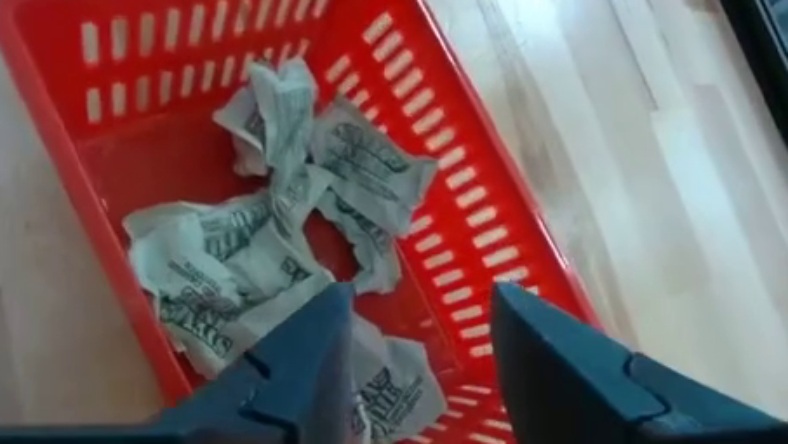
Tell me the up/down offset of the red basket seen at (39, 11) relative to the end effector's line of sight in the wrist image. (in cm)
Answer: 5.5 up
